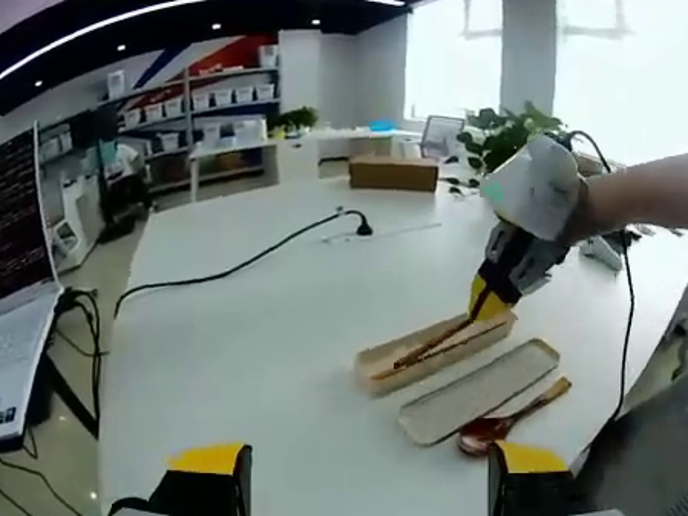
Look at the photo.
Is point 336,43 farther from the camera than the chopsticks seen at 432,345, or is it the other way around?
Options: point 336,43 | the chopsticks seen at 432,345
point 336,43
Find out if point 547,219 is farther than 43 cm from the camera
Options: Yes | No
No
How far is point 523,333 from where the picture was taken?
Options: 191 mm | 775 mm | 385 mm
385 mm
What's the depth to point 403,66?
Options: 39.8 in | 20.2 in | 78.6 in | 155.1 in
155.1 in
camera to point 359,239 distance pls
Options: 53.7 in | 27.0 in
27.0 in
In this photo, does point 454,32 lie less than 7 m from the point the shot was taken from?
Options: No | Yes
Yes
